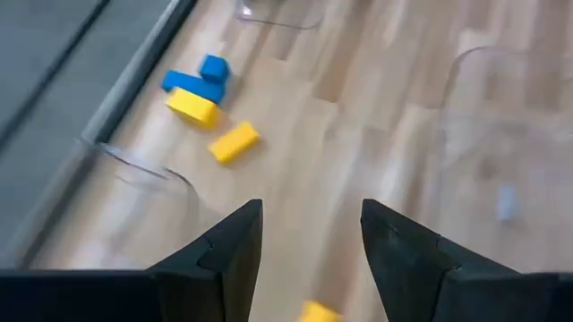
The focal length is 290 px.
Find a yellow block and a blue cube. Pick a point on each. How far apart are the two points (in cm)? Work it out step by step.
Yellow block: pixel (229, 146), depth ≈ 36.9 cm
Blue cube: pixel (213, 72), depth ≈ 39.3 cm
Offset across the image ≈ 10.6 cm
Depth offset = 39.3 − 36.9 = 2.4 cm
Total distance = √(offset across the image² + depth offset²) = √(10.6² + 2.4²) = 10.9 cm
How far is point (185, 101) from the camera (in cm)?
37.9
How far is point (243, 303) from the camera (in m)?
0.078
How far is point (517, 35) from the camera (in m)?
0.413
